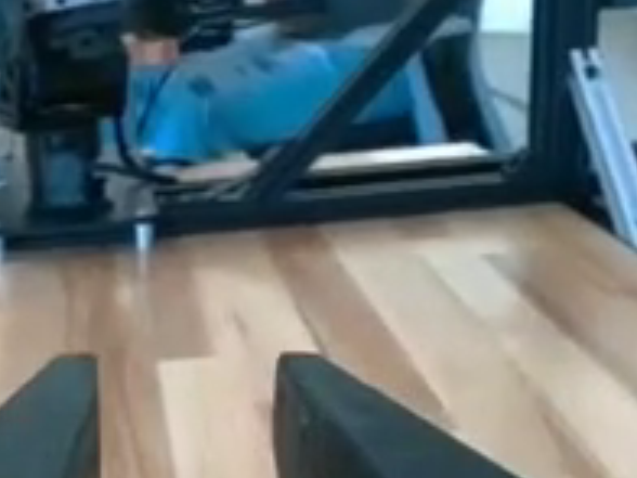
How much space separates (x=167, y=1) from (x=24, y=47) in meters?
0.087

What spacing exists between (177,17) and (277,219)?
9.31 inches

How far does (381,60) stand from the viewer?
755mm

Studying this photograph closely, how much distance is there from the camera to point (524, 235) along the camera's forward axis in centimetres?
75.2

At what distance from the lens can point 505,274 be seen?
688 mm

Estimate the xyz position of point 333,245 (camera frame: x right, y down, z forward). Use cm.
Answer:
(0.6, 0.4, 74.4)

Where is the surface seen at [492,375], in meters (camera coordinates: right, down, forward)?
(0.083, 0.068, 0.557)

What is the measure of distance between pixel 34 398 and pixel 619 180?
701mm

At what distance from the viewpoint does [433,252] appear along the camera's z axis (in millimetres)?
728

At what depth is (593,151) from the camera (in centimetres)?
77.4

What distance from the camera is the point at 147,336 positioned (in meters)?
0.604

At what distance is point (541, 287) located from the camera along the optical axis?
26.37 inches

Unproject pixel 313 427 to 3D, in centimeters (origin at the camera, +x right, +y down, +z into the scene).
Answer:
(-0.1, 1.6, 9.2)

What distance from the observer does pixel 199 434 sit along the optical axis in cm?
49.9

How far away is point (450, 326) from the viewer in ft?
2.012
